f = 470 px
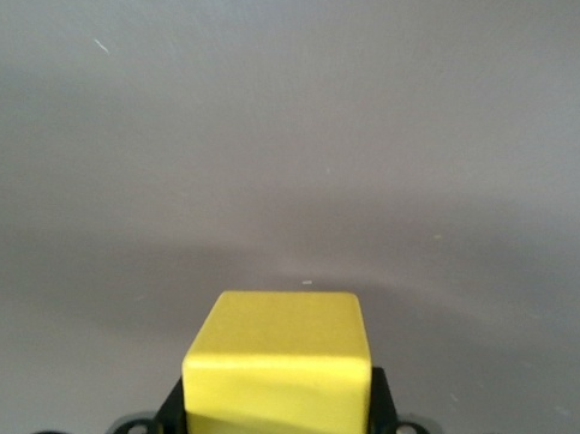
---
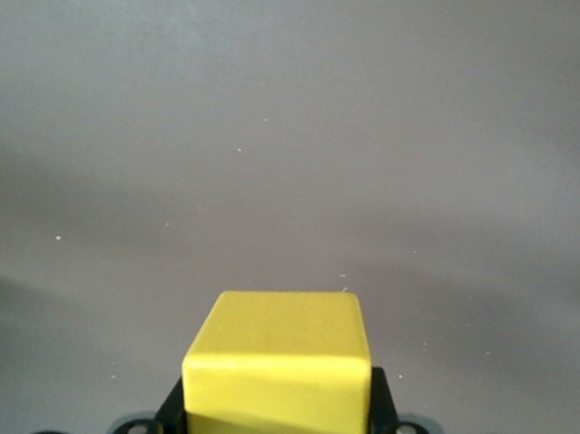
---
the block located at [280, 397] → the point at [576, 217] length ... 35.1 centimeters
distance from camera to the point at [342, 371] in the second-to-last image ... 12.2 centimeters
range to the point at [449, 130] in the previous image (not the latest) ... 20.2 centimeters
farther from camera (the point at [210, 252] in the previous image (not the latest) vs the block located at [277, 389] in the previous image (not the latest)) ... the point at [210, 252] in the previous image (not the latest)
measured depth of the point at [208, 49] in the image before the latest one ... 20.3 centimeters
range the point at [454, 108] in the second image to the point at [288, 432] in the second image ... 31.3 centimeters
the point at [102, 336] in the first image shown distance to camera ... 23.6 centimeters
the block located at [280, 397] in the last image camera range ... 12.3 centimeters
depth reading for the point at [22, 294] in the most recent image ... 45.1 centimeters
